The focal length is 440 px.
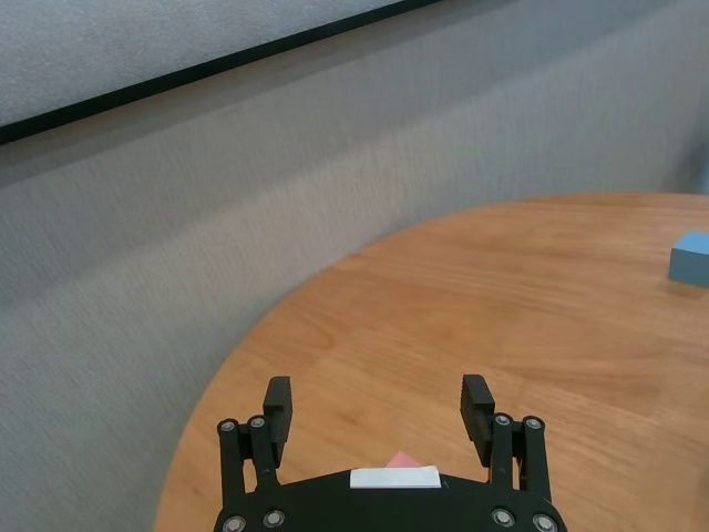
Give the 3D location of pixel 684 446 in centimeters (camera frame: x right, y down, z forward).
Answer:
(18.8, 9.8, 24.2)

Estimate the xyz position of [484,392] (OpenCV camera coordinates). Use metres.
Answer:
(0.050, 0.045, 0.159)

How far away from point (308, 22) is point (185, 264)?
26.3cm

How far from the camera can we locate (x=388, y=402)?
325mm

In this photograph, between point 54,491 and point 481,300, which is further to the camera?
point 54,491

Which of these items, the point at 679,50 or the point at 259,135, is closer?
the point at 259,135

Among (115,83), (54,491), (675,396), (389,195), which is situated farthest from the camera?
(389,195)

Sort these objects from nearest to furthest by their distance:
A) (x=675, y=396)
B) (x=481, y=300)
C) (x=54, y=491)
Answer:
(x=675, y=396)
(x=481, y=300)
(x=54, y=491)

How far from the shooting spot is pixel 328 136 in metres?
0.481

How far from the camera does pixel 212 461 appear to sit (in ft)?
1.057

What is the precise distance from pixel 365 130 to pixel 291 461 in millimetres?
364

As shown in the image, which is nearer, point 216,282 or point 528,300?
point 528,300

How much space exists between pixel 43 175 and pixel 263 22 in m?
0.228

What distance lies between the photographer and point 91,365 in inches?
16.19

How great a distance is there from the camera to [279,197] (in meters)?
0.470

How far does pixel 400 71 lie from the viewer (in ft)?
1.667

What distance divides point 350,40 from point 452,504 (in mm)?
470

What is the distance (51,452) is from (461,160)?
585mm

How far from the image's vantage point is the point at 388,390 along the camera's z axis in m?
0.336

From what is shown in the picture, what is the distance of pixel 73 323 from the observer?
1.285ft

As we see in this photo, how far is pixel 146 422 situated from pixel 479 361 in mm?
351

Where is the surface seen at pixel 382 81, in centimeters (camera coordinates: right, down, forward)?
(3.8, -21.8, 49.9)

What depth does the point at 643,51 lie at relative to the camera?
784mm
